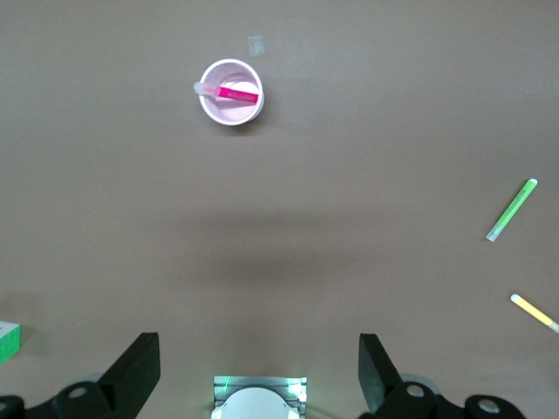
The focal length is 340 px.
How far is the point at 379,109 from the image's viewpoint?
0.577m

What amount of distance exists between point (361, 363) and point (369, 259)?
20.45 inches

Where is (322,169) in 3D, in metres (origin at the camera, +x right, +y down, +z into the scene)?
(0.072, -0.077, 0.602)

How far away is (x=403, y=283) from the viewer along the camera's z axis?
0.656 m

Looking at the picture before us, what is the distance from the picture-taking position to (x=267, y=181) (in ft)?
1.988

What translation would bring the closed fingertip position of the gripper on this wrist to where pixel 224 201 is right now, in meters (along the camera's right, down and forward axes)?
(-0.095, -0.084, 0.450)

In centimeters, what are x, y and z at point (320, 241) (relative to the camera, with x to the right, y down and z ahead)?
(7.2, 5.2, 63.4)

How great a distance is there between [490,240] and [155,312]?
2.173 ft

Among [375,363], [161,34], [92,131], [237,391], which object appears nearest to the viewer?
[375,363]

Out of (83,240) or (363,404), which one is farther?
(363,404)

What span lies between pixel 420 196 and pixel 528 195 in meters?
0.200

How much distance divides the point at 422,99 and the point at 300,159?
9.07 inches

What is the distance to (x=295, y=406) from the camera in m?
0.726

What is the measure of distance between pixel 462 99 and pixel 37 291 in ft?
2.836

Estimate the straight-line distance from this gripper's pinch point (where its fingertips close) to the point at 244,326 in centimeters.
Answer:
54.3

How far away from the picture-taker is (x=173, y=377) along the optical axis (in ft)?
2.319

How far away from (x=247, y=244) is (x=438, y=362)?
471 mm

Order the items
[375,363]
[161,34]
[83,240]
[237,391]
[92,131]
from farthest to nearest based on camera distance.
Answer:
[237,391]
[83,240]
[92,131]
[161,34]
[375,363]

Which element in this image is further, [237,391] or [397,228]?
[237,391]

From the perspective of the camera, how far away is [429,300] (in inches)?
26.19

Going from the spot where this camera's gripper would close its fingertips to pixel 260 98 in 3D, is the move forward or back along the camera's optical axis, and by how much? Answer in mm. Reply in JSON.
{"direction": "forward", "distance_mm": 320}

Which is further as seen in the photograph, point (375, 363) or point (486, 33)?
point (486, 33)

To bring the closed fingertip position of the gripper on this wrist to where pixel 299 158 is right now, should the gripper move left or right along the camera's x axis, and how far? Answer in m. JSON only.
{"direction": "right", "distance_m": 0.040}

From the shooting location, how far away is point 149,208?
0.616m

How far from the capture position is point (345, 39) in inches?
21.61

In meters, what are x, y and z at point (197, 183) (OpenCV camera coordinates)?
(-0.151, -0.053, 0.606)

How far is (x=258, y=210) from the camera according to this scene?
0.619m
